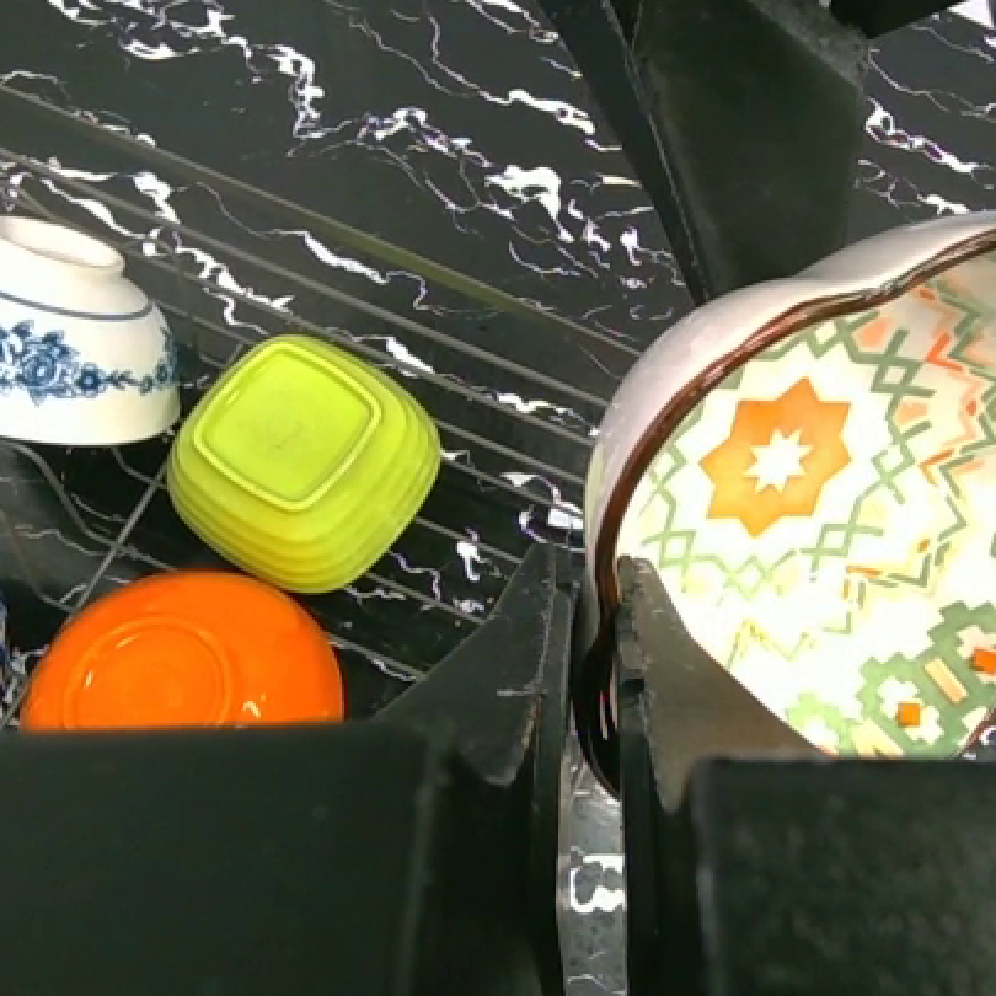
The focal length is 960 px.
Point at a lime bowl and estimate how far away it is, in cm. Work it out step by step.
Position in the image: (306, 458)
Edge pixels: (205, 391), (400, 537)
Size in the image = √((400 - 205)² + (537 - 391)²) = 244 px
Physical size ≈ 9.6 cm
Depth = focal length × physical size / size in the image = 960 × 9.6 / 244 = 37.8 cm
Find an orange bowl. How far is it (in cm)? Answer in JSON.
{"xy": [183, 655], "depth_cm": 33.6}
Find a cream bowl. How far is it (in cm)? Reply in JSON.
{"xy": [884, 520], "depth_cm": 16.8}
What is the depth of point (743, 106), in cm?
15.3
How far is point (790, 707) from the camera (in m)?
0.09
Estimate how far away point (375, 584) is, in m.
0.43
